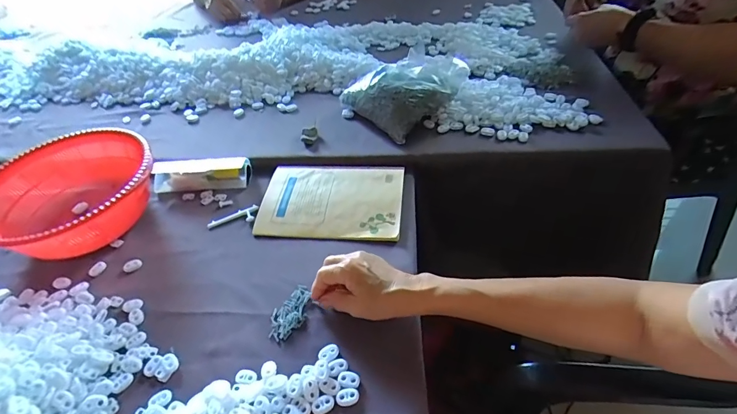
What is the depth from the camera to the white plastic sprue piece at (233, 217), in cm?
58.2
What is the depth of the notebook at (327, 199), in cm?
59.0
